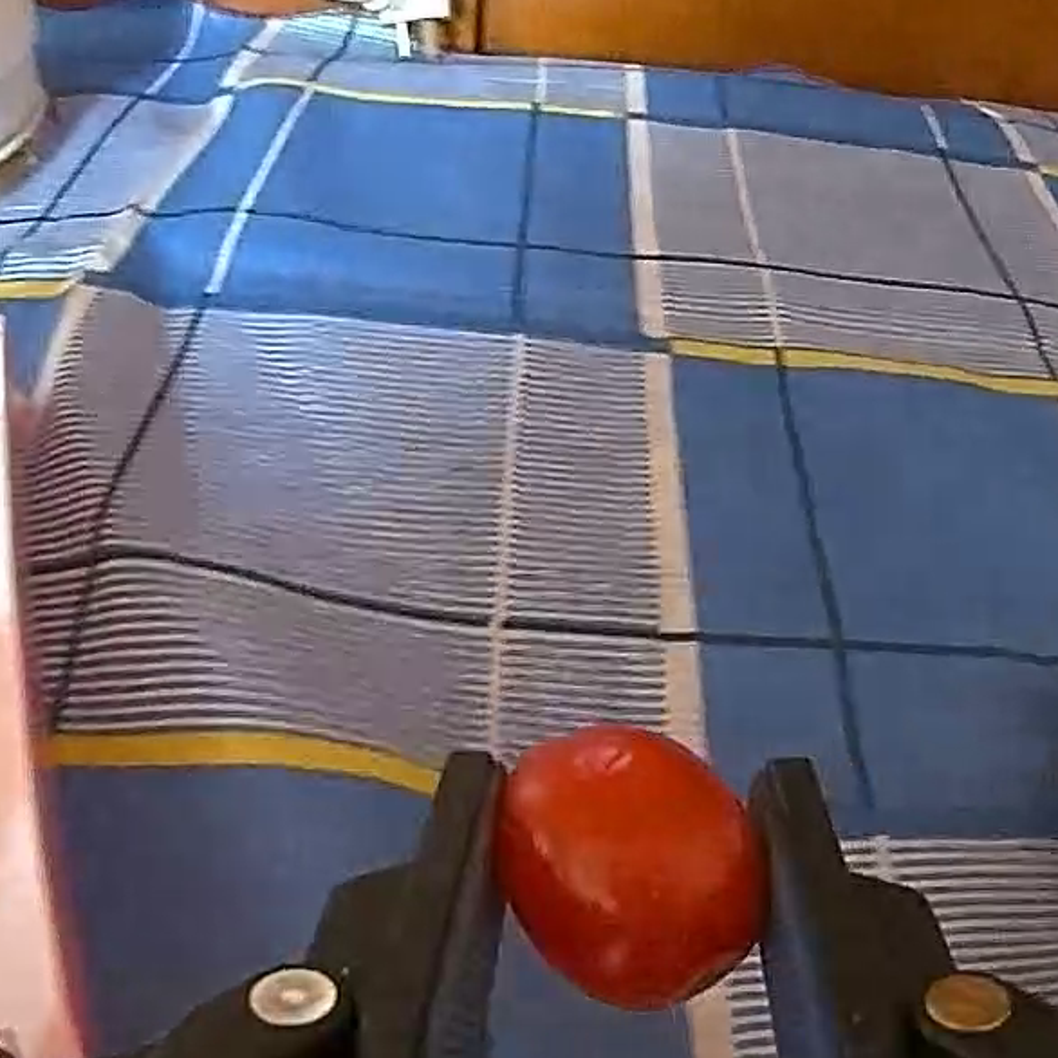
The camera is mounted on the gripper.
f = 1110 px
the blue checked cloth depth	30 centimetres.
d(the blue checked cloth at pixel [497, 407], the red tomato at pixel [627, 856])	20 centimetres.
